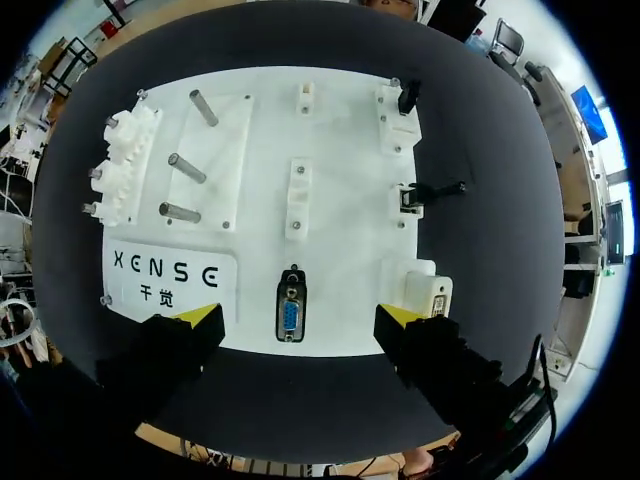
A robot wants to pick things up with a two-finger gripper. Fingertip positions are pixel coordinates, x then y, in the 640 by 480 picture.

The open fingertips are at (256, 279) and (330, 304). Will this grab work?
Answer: Yes

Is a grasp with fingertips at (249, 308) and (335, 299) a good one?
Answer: Yes

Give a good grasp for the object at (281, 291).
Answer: [[262, 297], [322, 303]]

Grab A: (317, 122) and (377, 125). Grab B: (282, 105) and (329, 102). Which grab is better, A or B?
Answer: B

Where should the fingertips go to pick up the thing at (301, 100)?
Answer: [[284, 100], [326, 100]]

